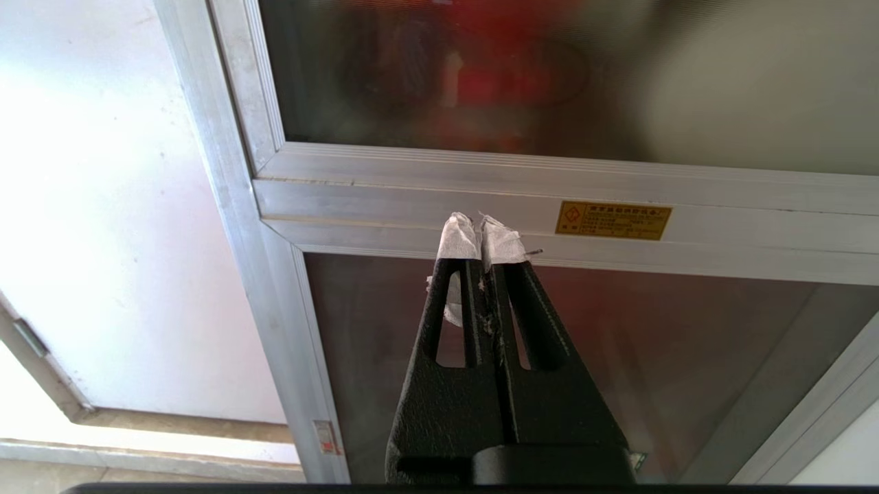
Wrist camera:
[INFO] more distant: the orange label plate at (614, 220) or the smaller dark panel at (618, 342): smaller dark panel
